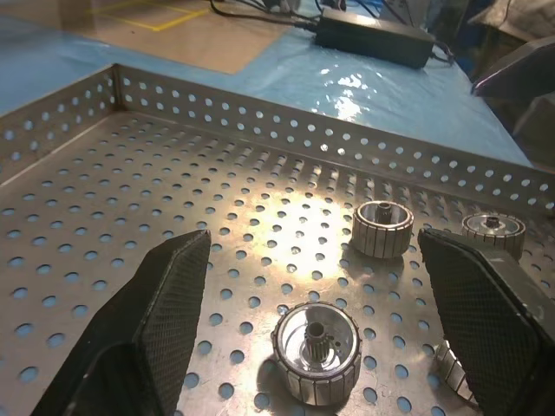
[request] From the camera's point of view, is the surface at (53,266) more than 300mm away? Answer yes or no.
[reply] no
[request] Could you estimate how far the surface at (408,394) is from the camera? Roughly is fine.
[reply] about 147mm
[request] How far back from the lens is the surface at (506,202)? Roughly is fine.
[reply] about 275mm
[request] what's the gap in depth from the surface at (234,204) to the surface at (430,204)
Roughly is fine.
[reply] about 39mm
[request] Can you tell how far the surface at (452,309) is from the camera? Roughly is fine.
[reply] about 84mm
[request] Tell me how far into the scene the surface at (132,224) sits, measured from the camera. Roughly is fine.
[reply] about 198mm
